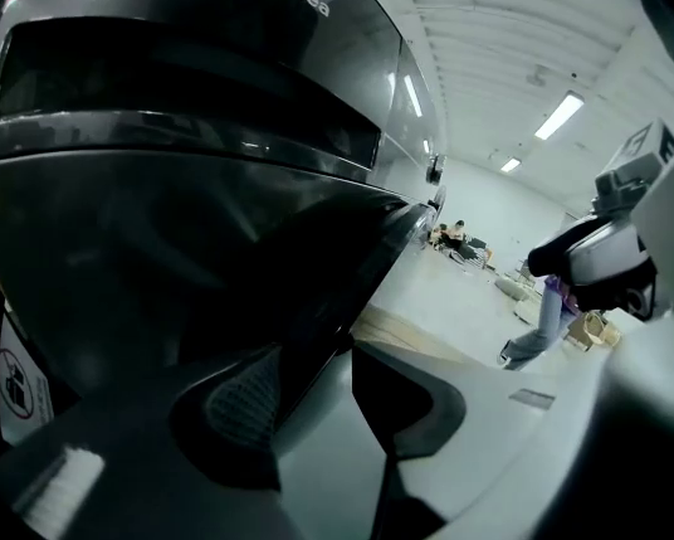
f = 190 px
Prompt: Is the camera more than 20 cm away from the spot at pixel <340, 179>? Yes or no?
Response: No

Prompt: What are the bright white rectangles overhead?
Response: Ceiling lights.

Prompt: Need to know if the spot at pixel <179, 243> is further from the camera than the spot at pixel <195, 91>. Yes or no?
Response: Yes

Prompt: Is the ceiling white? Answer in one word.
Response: Yes

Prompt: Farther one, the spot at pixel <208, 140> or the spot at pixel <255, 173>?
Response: The spot at pixel <255, 173>

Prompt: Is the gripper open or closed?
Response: The gripper looks closed, with its two fingers meeting.

